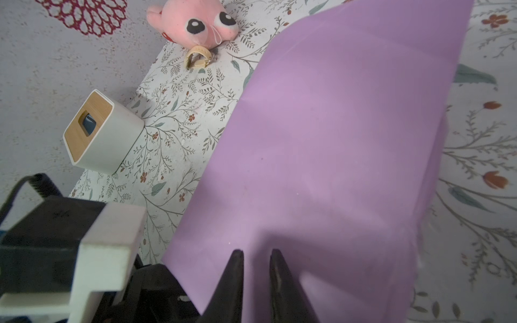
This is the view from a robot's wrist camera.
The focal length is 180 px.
the pink plush toy at (192,25) offset left or right of the fingertips	0.096 metres to the left
the white tissue box at (100,131) offset left or right of the fingertips	0.271 metres to the left
the paper at (335,153) offset left or right of the fingertips	0.043 metres to the right
remaining stroke from fingertips to the paper at (335,153)	0.026 metres
